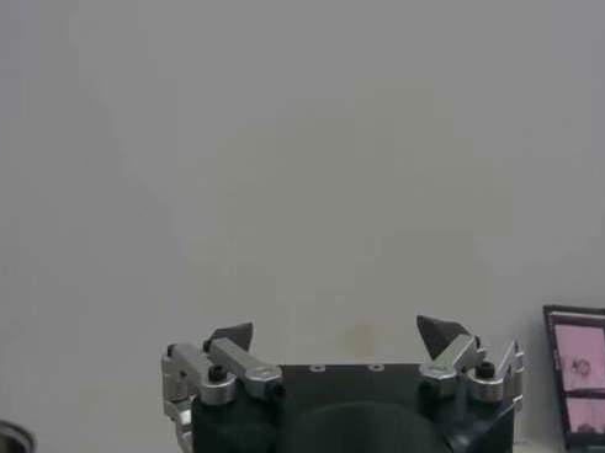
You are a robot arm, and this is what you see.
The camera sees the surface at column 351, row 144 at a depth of 75.6 centimetres.
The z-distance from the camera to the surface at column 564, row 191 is 80.6 centimetres.
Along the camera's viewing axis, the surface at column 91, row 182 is 70.7 centimetres out.
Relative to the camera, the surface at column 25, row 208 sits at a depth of 69.3 centimetres.
